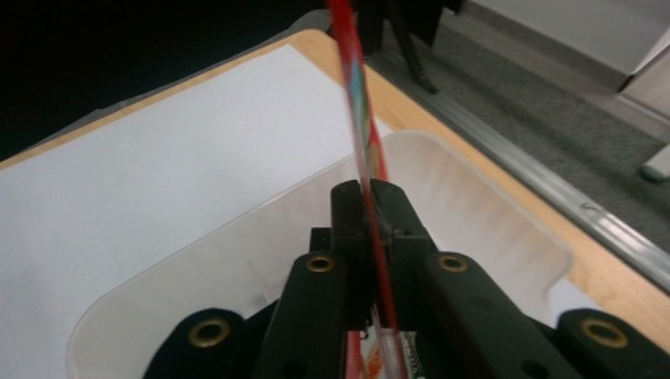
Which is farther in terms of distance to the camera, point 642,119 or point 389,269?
point 642,119

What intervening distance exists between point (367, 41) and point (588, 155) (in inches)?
37.62

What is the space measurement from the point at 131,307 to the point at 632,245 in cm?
125.7

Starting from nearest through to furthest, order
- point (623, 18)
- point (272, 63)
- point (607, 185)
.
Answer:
1. point (272, 63)
2. point (607, 185)
3. point (623, 18)

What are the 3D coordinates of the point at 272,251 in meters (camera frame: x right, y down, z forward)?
(-0.042, 0.043, 0.235)

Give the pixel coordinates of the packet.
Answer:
[357,119]

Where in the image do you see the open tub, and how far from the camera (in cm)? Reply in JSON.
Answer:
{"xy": [489, 206], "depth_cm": 21.2}

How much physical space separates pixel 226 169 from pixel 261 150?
0.130 feet

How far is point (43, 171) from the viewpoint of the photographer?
34.5cm

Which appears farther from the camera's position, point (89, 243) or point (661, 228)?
point (661, 228)

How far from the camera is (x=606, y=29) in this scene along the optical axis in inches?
49.03

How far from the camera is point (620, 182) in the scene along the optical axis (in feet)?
3.601

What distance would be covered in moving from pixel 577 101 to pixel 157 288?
61.58 inches

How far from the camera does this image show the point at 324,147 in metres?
0.354

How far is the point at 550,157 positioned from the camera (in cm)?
116.6

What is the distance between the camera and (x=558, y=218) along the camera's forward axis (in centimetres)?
31.5

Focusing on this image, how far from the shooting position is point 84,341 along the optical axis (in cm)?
16.9

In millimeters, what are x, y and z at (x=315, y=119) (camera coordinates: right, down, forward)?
(-21, -77, 377)

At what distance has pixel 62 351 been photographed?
0.247 meters
